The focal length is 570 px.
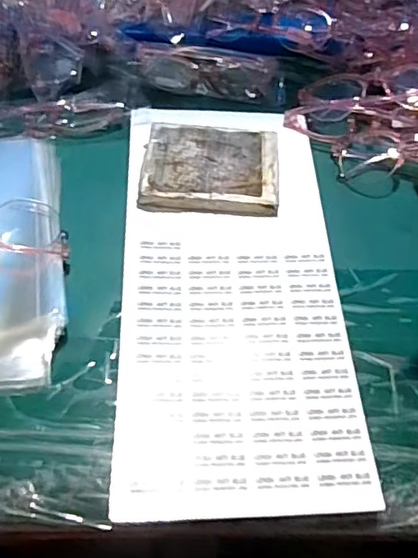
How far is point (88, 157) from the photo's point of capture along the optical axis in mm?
431

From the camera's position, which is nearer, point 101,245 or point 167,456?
point 167,456

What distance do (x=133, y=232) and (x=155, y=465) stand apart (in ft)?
0.51

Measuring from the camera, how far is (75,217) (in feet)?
1.31

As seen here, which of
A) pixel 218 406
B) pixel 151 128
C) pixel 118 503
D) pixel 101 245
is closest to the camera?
pixel 118 503

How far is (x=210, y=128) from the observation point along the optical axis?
437 mm

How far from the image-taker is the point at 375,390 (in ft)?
1.15

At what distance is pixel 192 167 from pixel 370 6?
0.862 ft

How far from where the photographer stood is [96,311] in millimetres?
366

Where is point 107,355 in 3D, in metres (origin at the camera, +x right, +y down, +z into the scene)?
(-0.062, 0.046, 0.356)

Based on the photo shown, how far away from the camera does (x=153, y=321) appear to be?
1.173 feet

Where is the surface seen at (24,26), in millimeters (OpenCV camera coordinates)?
(-157, -215, 468)

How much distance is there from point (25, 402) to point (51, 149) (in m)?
0.20

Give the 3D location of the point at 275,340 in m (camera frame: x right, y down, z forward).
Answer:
(0.041, 0.037, 0.354)

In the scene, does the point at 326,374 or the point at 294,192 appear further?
the point at 294,192

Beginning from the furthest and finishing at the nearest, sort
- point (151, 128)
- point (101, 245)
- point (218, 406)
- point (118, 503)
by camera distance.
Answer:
1. point (151, 128)
2. point (101, 245)
3. point (218, 406)
4. point (118, 503)

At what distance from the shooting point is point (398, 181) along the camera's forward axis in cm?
44.7

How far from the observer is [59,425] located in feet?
1.08

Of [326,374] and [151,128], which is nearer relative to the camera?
[326,374]

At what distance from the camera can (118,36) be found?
481 millimetres

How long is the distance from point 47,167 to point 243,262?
0.17 m

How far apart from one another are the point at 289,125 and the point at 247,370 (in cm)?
21.6

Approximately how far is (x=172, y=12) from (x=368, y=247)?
274 mm
